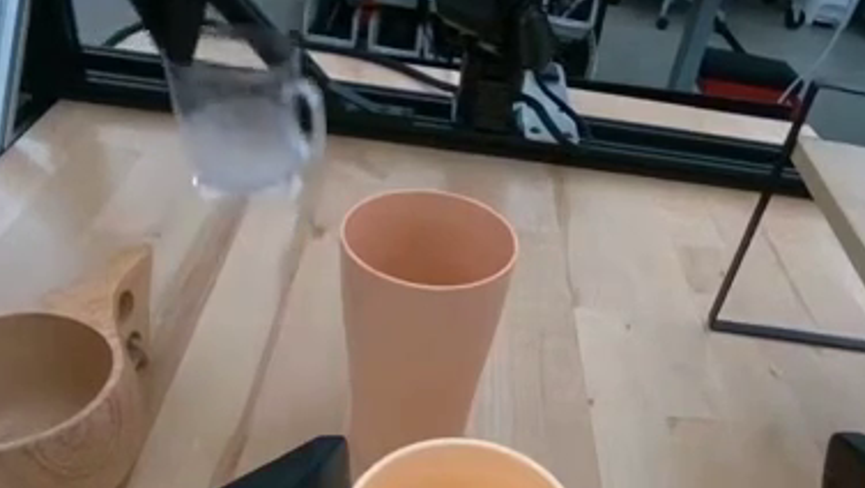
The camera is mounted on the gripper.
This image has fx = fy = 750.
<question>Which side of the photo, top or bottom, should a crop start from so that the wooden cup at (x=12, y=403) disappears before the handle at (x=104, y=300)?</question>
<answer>bottom</answer>
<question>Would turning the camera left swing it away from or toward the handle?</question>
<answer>toward</answer>
